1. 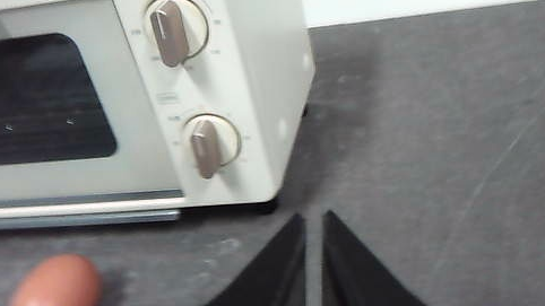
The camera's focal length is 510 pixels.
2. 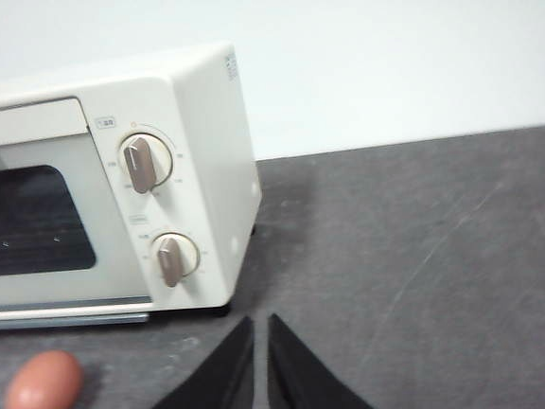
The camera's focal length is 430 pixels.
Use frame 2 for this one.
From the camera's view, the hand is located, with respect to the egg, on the right.
